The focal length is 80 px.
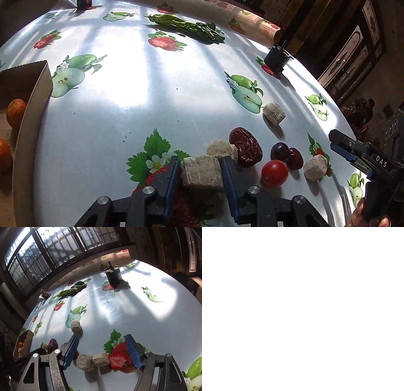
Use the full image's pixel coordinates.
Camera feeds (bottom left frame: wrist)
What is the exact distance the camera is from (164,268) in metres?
0.758

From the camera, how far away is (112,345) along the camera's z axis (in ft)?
0.477

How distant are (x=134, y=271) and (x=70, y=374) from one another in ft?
1.400

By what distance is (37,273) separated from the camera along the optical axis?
1.148 m

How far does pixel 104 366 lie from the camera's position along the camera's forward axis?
0.122 metres

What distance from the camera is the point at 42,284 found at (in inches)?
46.96

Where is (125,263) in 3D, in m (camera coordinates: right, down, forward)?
(0.153, -0.284, 0.437)

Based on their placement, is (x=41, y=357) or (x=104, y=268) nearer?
(x=41, y=357)

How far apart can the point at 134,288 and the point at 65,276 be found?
0.557 m

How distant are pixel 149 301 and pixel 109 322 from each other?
0.378 ft

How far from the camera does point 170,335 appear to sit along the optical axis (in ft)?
0.349

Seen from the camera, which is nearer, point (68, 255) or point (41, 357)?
point (41, 357)

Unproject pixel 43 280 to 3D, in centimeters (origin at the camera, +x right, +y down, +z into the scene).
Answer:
(-114.3, -58.5, 125.5)

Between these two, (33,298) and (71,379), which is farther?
(33,298)

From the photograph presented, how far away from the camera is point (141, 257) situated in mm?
974

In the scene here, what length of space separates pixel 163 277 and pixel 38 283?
6.306ft

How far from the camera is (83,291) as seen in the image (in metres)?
0.362
